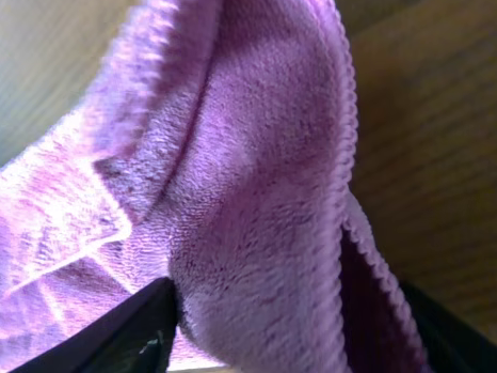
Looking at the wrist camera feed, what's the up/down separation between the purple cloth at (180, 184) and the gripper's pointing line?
To line the gripper up with the purple cloth in its own frame, it must move 2.1 cm up.
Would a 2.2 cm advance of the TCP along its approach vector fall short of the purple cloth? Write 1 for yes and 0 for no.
1
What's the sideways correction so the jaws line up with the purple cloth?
For the fingers to line up with the purple cloth, the hand should shift 3.4 cm to the left.
